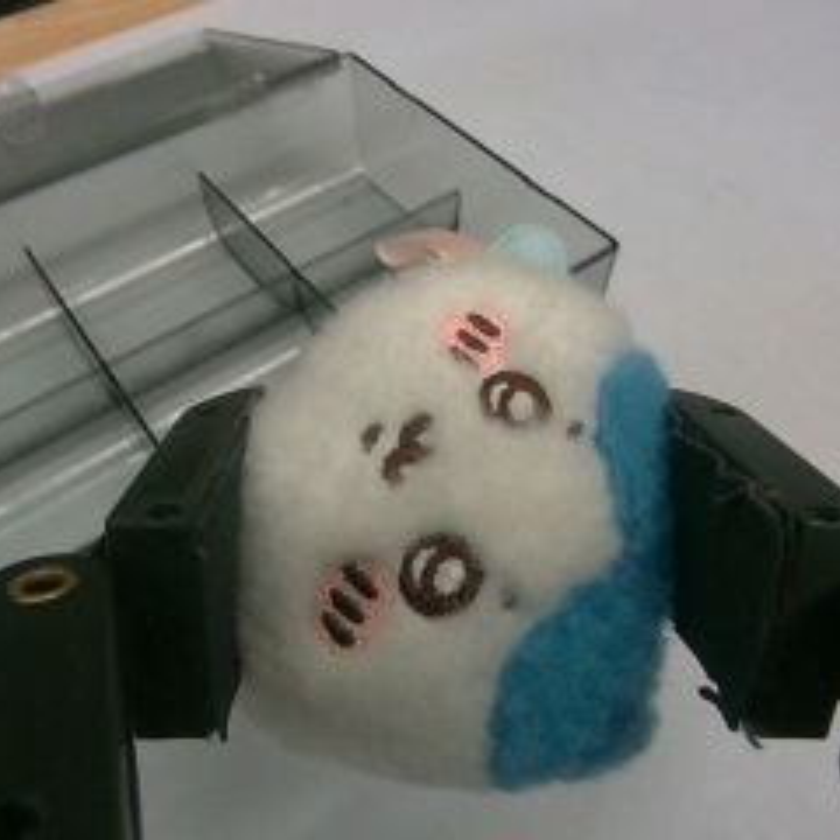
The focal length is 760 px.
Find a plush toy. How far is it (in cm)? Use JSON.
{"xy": [453, 533], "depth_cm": 7.1}
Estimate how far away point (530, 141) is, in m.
0.294
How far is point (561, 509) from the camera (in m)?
0.072
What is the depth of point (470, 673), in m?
0.071
